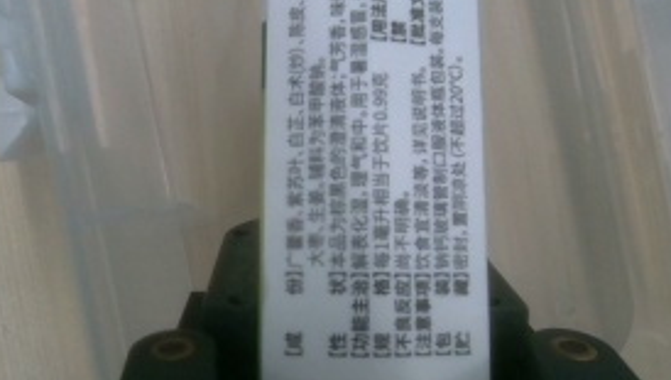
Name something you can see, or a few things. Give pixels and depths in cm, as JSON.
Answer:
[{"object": "box", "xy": [371, 177], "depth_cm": 7.1}]

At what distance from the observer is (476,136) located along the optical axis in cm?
7.5

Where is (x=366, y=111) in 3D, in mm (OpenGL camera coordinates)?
(4, 10, -72)

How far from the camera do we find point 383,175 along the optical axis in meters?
0.071

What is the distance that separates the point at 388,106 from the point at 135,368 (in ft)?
0.156

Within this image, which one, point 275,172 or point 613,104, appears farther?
point 613,104

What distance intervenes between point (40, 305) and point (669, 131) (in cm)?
26.3

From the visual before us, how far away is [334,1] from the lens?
7.5cm

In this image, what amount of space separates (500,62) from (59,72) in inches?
6.94

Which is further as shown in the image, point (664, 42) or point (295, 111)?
point (664, 42)

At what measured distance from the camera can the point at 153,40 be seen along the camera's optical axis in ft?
0.687

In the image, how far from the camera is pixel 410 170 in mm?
72

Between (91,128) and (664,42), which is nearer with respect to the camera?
(91,128)

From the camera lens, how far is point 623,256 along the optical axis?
0.744ft

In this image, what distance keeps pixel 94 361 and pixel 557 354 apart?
179 millimetres

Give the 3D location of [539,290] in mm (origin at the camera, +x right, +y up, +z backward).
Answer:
(83, -41, -221)

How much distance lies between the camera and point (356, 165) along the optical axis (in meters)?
0.071

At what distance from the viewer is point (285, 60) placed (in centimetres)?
7.2
